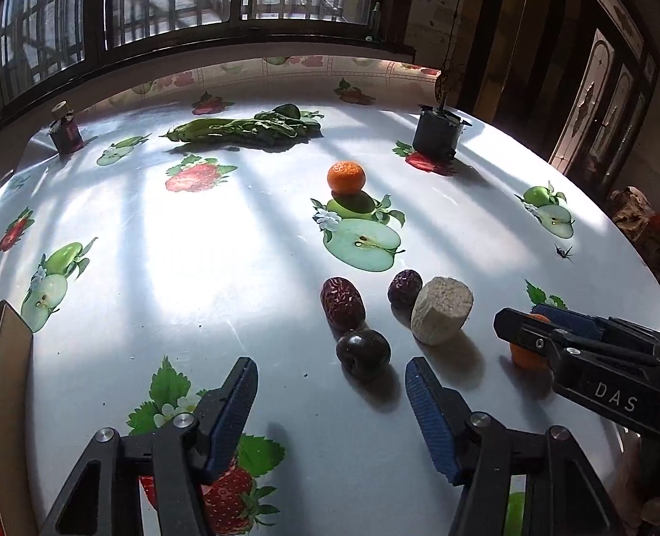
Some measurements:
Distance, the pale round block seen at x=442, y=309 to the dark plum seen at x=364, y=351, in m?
0.045

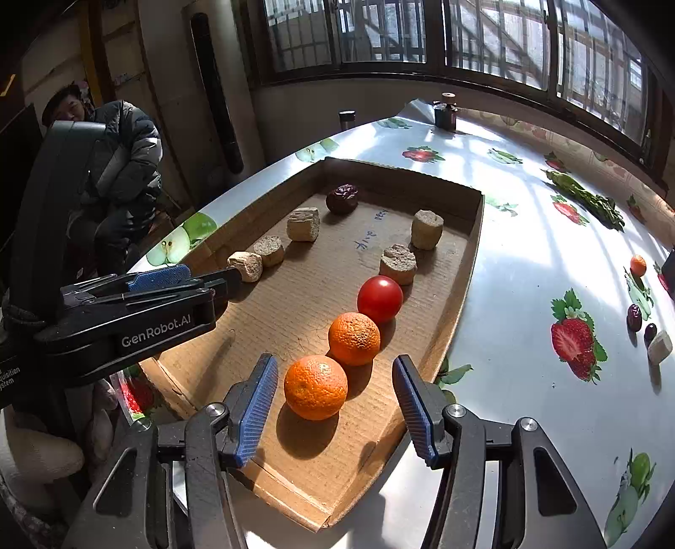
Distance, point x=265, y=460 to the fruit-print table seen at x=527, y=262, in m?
0.271

